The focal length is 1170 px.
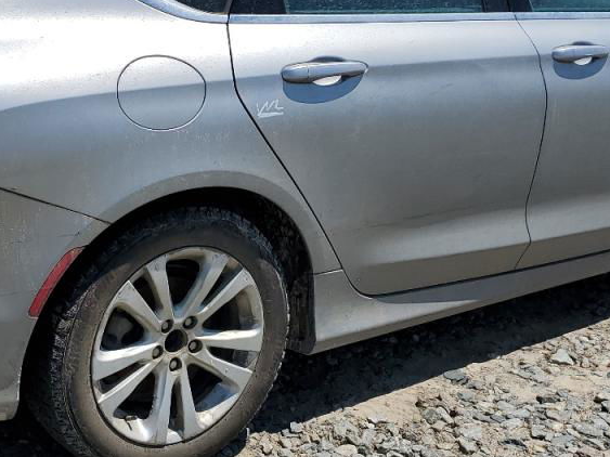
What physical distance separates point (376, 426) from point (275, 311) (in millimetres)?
643

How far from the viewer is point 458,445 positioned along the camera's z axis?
3.59 metres

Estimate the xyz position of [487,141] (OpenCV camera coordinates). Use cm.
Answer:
(56, -27, 362)

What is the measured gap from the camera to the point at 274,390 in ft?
12.6

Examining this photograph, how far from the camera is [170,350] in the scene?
3.07m

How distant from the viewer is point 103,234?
9.30 ft

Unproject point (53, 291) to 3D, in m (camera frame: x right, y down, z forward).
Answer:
(-0.62, 0.16, 2.82)

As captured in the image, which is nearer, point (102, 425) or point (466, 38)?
point (102, 425)

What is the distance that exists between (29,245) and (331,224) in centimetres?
93

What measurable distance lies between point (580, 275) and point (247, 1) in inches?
68.7

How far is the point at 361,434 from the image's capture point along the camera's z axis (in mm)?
3600

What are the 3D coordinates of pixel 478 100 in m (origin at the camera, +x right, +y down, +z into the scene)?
(0.52, -0.39, 3.57)

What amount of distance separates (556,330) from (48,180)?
2468 millimetres

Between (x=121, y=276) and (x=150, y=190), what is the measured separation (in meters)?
0.23

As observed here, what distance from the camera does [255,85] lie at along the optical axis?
302 cm

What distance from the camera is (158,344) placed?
9.92 feet

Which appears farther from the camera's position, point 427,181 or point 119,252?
point 427,181

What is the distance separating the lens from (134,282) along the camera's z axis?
2.95m

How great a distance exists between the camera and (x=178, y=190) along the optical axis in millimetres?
2889

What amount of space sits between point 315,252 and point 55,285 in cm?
81
